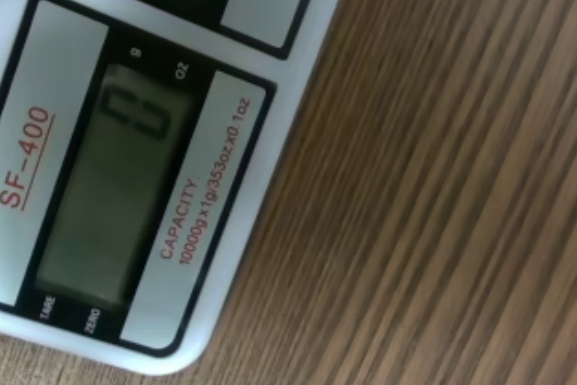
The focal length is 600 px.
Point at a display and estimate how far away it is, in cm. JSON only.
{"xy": [112, 198], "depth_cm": 13.1}
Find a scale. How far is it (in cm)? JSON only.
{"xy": [26, 193], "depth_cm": 12.8}
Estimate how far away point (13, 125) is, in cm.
12.6
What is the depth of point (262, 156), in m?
0.135
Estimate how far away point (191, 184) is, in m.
0.133
